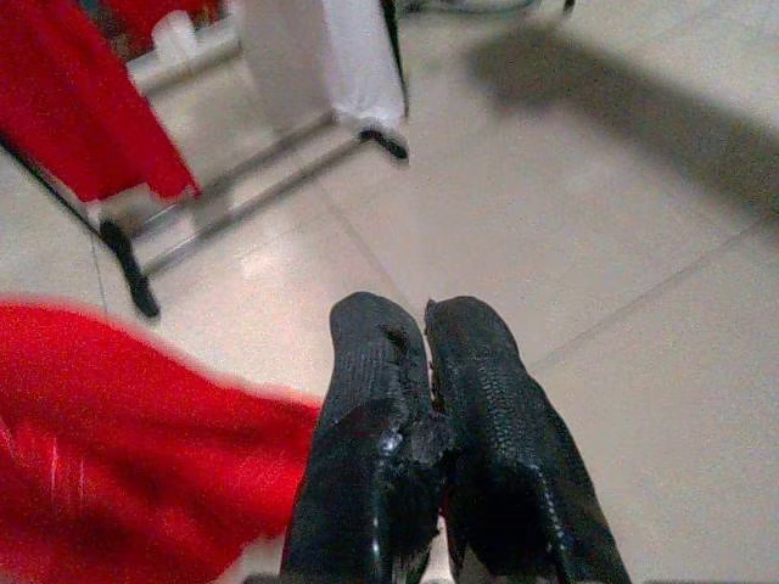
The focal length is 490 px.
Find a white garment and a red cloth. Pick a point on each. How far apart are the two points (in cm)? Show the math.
White garment: at (320, 57), depth ≈ 103.8 cm
Red cloth: at (74, 112), depth ≈ 84.3 cm
Gap across the image ≈ 44.2 cm
Depth gap = 103.8 − 84.3 = 19.5 cm
Straight-line distance = √(gap across the image² + depth gap²) = √(44.2² + 19.5²) = 48.3 cm
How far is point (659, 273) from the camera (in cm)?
83.7
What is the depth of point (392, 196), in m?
1.042
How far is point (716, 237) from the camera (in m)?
0.852
